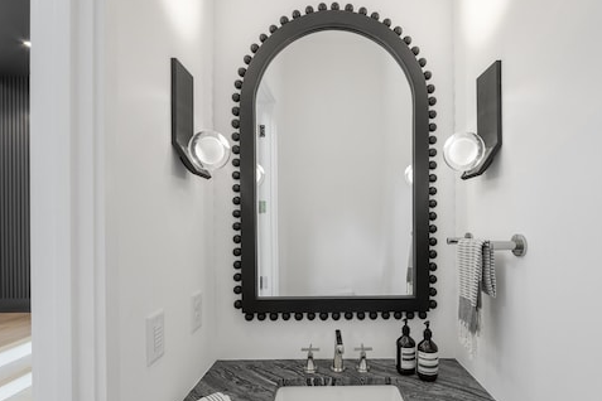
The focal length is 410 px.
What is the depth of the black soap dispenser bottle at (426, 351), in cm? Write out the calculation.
Opposite edges: (428, 321), (426, 381)
True size ≈ 19.3 cm
Apparent size = sqrt((428 - 426)^2 + (381 - 321)^2) = 60 px
Depth = focal length * true size / apparent size = 410 * 19.3 / 60 = 131.9 cm
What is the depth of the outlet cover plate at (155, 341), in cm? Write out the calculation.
Opposite edges: (155, 312), (155, 361)
True size ≈ 11.7 cm
Apparent size = 361 - 312 = 49 px
Depth = focal length * true size / apparent size = 410 * 11.7 / 49 = 97.9 cm
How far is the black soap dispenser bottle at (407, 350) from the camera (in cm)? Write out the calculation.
Opposite edges: (406, 318), (405, 375)
True size ≈ 18.9 cm
Apparent size = sqrt((406 - 405)^2 + (375 - 318)^2) = 57 px
Depth = focal length * true size / apparent size = 410 * 18.9 / 57 = 135.9 cm
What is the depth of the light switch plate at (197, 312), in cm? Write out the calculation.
Opposite edges: (196, 292), (196, 331)
True size ≈ 12.3 cm
Apparent size = 331 - 292 = 39 px
Depth = focal length * true size / apparent size = 410 * 12.3 / 39 = 129.3 cm
